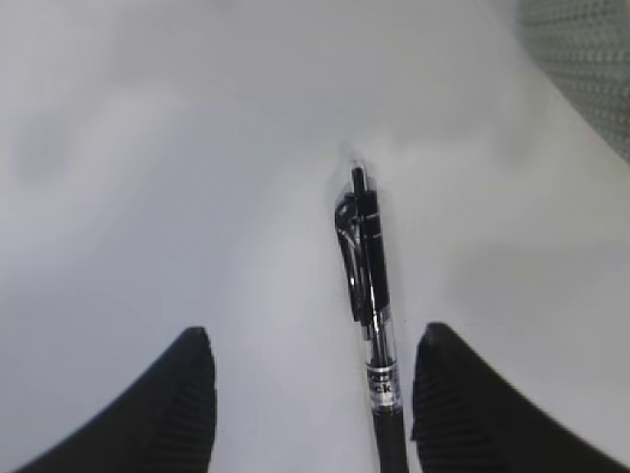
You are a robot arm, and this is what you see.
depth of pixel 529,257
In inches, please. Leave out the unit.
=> 8.7
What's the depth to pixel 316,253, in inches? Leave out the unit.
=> 8.5
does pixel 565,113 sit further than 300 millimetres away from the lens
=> no
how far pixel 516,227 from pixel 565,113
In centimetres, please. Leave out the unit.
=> 4.4
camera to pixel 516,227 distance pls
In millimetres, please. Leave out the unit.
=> 218
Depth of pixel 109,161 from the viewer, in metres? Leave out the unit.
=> 0.203
